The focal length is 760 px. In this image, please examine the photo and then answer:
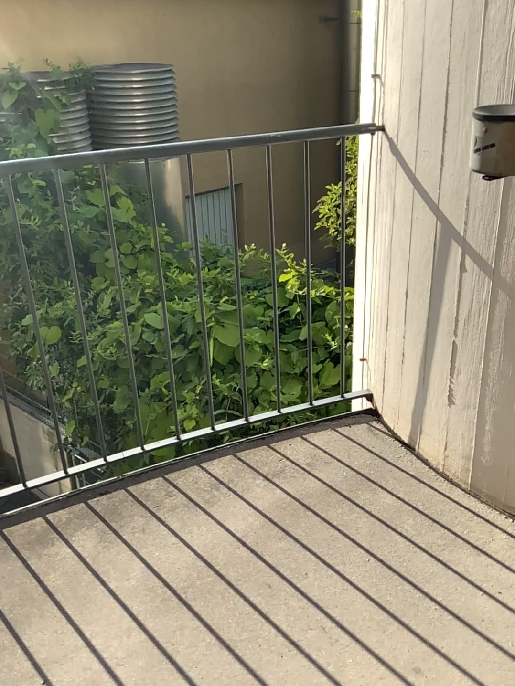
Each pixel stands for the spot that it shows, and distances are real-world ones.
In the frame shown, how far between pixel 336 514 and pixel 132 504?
0.63m

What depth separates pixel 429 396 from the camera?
95.5 inches

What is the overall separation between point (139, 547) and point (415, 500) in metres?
0.84

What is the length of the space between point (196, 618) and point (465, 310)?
113 cm

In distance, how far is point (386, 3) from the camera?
2.27 m

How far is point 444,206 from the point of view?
7.16ft

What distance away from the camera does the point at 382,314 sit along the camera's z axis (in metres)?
2.57

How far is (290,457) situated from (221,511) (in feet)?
1.16

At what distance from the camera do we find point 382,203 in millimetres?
2482

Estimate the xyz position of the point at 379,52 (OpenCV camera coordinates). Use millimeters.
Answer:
(376, -893, 2363)

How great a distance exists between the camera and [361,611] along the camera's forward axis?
1915 mm

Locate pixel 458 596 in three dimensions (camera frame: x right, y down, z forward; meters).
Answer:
(0.52, 0.66, 1.94)

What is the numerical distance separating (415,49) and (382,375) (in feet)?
3.46

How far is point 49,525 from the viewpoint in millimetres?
2263

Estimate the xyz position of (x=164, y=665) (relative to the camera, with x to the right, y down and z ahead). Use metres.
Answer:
(-0.22, 0.76, 1.78)

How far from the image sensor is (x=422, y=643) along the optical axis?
181 centimetres

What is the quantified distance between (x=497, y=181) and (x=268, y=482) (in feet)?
3.75

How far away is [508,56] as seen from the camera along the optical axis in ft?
6.10
